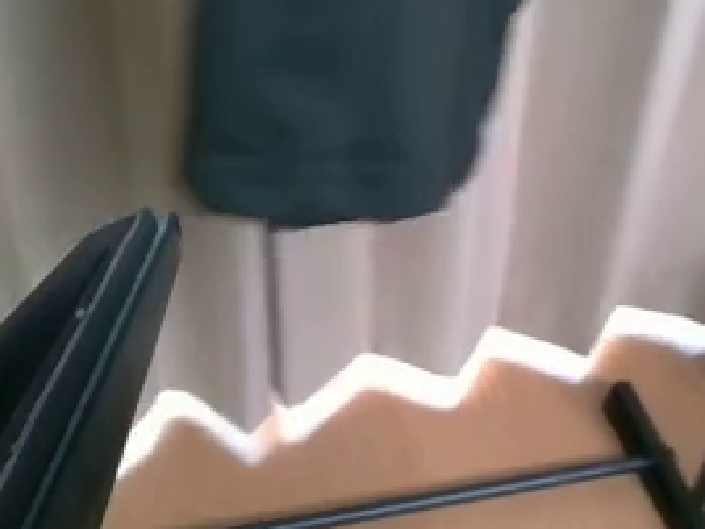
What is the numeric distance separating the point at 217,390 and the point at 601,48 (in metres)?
0.566

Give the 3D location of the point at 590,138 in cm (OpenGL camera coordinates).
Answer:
(26.0, 13.9, -92.2)

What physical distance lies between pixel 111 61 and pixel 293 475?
50.2 centimetres

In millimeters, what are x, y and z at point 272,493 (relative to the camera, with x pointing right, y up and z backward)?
(-89, -260, -992)

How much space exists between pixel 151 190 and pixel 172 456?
34.5cm

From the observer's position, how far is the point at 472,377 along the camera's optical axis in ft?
3.690

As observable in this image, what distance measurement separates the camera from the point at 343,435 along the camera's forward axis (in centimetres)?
105.7

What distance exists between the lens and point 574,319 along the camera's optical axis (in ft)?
3.571

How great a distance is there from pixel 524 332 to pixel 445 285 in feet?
0.682

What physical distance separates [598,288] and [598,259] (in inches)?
1.87

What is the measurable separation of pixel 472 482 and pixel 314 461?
188mm

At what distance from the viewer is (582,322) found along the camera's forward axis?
108.8 cm

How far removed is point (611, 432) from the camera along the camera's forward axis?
105.2 centimetres

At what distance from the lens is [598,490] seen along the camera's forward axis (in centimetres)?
98.5

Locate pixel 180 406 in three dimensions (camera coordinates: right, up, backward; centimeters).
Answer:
(-20.7, -17.2, -106.9)

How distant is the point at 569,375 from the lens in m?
1.128

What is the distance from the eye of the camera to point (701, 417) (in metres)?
1.076

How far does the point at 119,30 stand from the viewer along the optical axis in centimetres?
76.5
